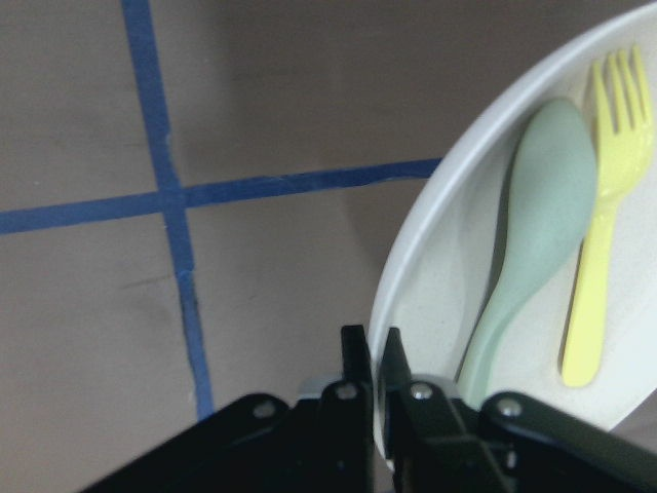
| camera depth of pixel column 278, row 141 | 22.0 cm. |
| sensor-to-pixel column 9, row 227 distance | 20.6 cm. |
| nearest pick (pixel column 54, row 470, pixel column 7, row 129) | Pixel column 7, row 129. |
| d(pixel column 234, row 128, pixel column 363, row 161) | 6.3 cm. |
